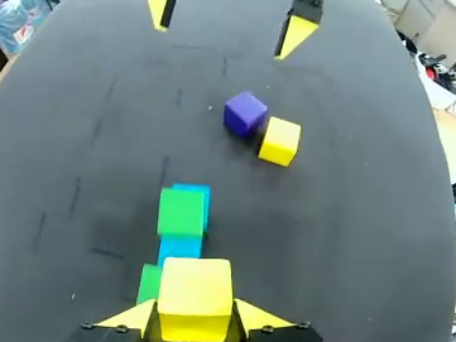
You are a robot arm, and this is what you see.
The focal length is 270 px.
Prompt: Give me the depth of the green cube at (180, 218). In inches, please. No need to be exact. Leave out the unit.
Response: 7

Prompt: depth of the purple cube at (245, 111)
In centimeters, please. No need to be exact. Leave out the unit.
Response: 23

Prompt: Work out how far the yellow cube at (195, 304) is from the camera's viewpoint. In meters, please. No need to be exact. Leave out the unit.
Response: 0.10

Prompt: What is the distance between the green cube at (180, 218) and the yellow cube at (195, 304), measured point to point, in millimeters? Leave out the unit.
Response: 81

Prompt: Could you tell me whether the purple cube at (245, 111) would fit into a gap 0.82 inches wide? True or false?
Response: false

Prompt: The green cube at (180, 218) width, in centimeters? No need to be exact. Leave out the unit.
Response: 3

